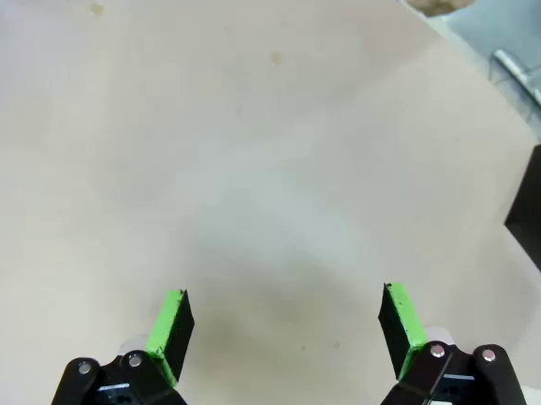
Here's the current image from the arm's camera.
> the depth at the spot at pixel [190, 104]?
Roughly 9.9 inches.
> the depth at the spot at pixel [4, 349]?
Roughly 8.2 inches.
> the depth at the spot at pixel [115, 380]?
Roughly 3.3 inches.
